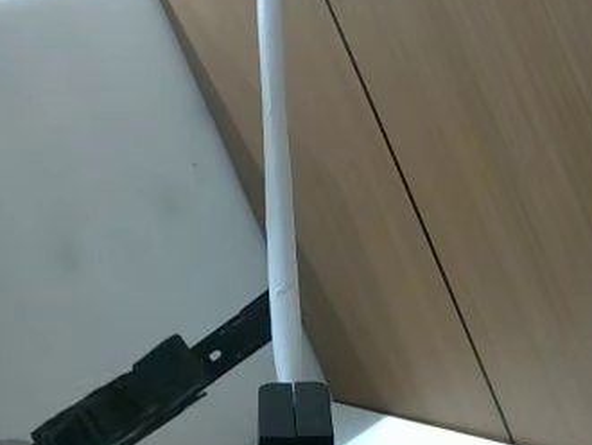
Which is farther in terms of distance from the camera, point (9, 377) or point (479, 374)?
point (9, 377)

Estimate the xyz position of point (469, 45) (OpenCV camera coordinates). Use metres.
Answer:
(0.125, -0.129, 0.524)

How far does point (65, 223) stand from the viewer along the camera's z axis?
2.742 feet

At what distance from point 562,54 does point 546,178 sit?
9.4 cm

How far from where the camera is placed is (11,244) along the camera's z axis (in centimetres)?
80.5

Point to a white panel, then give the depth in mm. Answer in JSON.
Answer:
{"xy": [31, 148], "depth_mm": 822}

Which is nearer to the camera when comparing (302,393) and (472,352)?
(302,393)

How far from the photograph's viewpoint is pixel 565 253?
530 mm

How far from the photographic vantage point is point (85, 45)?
2.815ft

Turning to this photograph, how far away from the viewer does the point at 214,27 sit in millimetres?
840

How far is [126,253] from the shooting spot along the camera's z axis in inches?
34.21

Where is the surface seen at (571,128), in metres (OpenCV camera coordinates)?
(0.181, -0.062, 0.480)

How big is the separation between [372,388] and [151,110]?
17.67 inches

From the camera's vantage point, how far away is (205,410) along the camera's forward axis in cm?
89.9

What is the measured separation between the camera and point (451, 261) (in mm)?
649

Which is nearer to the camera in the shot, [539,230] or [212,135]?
[539,230]

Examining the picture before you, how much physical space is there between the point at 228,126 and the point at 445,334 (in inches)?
15.70

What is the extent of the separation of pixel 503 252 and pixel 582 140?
0.14 metres
